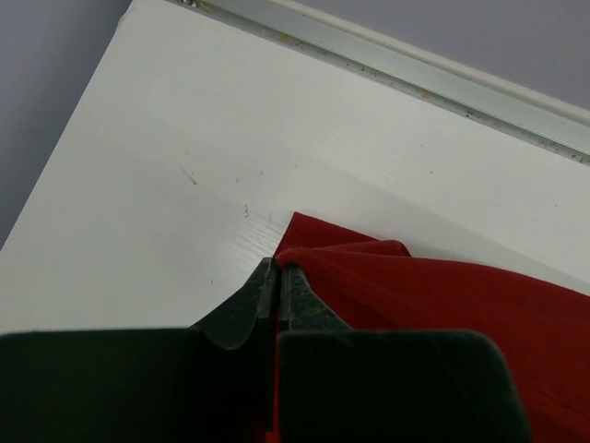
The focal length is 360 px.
- camera-to-metal rail near column 415, row 69 distance: 29.0 cm
- camera-to-point at column 317, row 340 distance: 3.4 cm
- camera-to-point at column 413, row 179 distance: 27.1 cm
- camera-to-point at column 165, row 233 distance: 28.9 cm
- camera-to-point at column 446, row 251 distance: 26.1 cm
- camera-to-point at column 281, row 245 distance: 27.6 cm
- depth to the point at column 126, row 300: 28.6 cm
